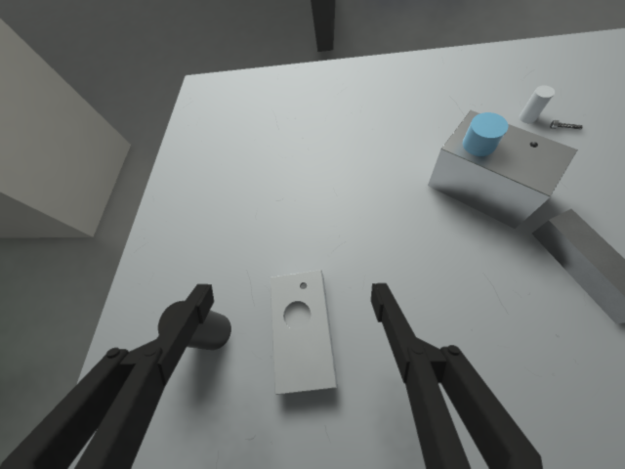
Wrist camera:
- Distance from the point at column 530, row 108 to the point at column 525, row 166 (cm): 10.6
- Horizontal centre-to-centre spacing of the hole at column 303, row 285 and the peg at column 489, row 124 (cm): 17.3
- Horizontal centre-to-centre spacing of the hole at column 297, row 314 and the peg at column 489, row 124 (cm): 19.0
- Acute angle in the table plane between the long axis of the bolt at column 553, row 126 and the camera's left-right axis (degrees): 19
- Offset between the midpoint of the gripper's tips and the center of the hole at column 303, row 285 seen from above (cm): 1.9
